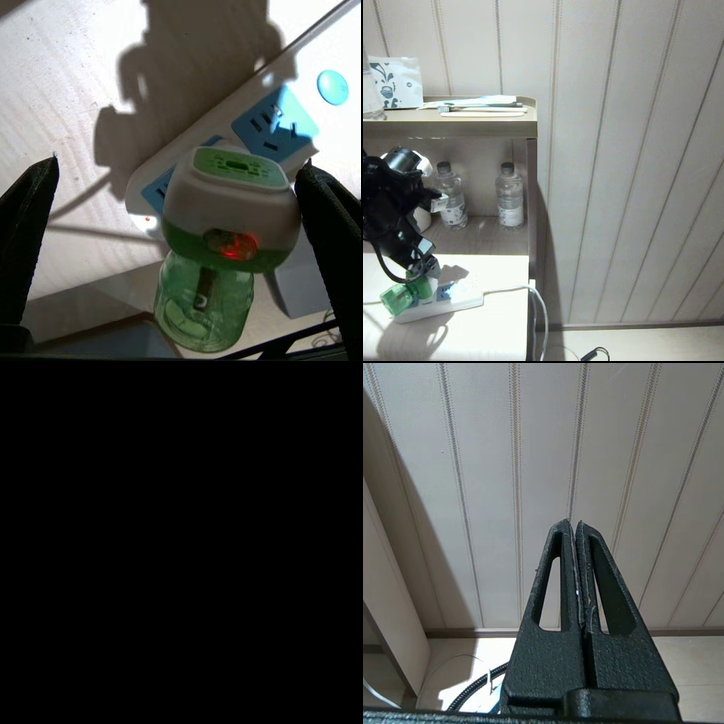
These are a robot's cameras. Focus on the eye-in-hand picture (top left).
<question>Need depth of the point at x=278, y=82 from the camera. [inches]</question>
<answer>around 6.8 inches</answer>
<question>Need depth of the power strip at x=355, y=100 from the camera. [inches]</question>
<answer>around 6.8 inches</answer>
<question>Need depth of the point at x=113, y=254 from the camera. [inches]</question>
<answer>around 10.1 inches</answer>
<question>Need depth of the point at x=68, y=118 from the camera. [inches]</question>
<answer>around 8.5 inches</answer>
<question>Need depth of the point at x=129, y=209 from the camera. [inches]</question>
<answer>around 8.1 inches</answer>
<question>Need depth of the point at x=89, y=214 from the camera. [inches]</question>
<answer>around 9.6 inches</answer>
